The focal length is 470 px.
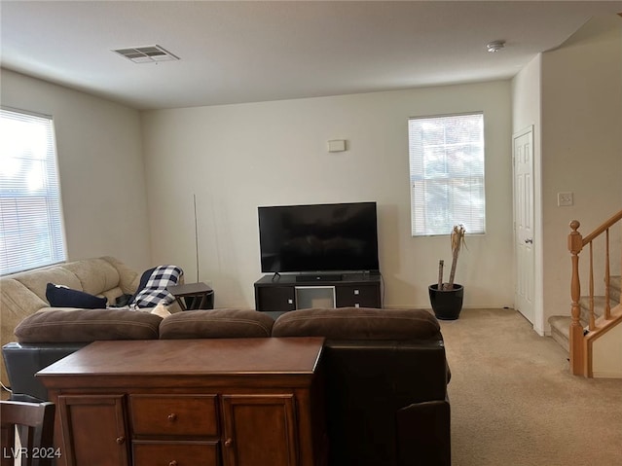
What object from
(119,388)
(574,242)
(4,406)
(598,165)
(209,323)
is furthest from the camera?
(598,165)

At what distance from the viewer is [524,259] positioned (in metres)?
4.90

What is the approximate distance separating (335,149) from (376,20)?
2465 millimetres

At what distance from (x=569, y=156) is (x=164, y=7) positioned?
11.6 ft

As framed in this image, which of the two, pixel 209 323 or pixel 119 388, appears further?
pixel 209 323

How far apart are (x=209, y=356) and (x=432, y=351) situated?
908 millimetres

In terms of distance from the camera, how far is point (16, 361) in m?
2.15

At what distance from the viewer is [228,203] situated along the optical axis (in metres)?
5.87

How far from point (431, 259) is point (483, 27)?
2789 mm

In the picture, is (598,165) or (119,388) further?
(598,165)

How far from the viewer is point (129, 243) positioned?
5.60 m

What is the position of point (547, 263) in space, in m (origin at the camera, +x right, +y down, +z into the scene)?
(2.16, 0.28, 4.24)

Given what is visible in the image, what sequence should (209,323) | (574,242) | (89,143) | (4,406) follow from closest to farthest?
(4,406) < (209,323) < (574,242) < (89,143)

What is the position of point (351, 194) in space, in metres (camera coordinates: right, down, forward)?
(0.49, -0.47, 5.60)

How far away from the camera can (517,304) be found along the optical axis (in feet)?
17.2

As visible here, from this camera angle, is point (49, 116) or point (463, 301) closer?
point (49, 116)

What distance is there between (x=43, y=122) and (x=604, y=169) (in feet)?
16.7

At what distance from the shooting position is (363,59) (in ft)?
13.2

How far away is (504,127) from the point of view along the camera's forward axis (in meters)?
5.22

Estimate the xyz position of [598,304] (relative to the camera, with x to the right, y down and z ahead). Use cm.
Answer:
(241, 60, 390)

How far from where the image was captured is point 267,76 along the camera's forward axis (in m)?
4.45

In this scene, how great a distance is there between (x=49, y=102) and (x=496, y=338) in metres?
4.72

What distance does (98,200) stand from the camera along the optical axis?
4983mm
